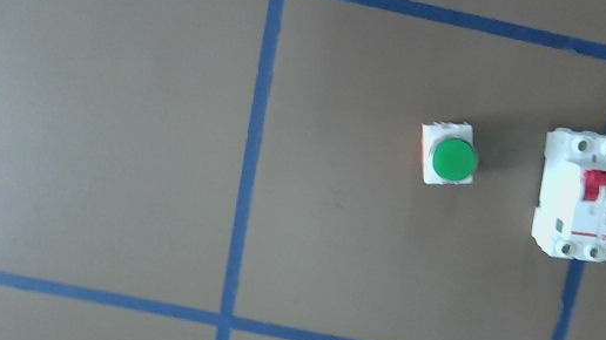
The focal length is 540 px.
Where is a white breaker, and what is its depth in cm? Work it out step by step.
Location: (588, 194)
Edges: (578, 258), (598, 135)
Size in pixels = sqrt((598 - 578)**2 + (258 - 135)**2) = 125 px
True size ~ 8.3 cm
Depth = focal length * true size / size in pixels = 540 * 8.3 / 125 = 35.9 cm
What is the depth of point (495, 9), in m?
0.366
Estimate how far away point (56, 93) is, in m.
0.382
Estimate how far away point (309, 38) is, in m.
0.372
